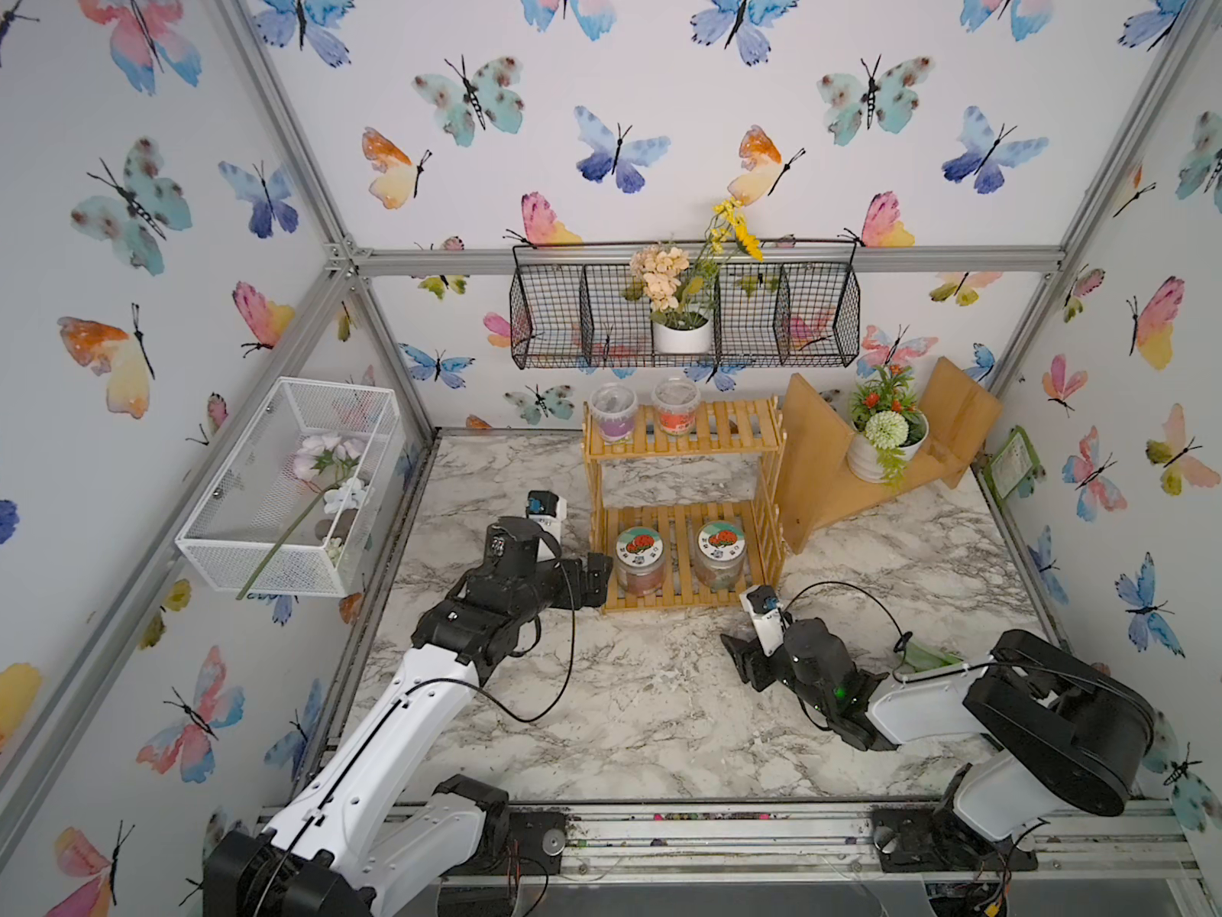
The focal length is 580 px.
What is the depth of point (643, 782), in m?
0.807
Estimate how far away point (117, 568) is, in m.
0.563
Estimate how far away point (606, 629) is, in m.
0.949
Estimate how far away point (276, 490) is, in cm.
75.3
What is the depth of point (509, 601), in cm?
59.1
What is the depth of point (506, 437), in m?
1.231
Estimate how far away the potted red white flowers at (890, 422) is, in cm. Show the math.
Actual size: about 20.1 cm
Opposite edges: (885, 482), (895, 362)
Size in pixels = sqrt((895 - 885)^2 + (482 - 362)^2) = 120 px
Depth = focal length * actual size / size in pixels = 580 * 20.1 / 120 = 97.2 cm
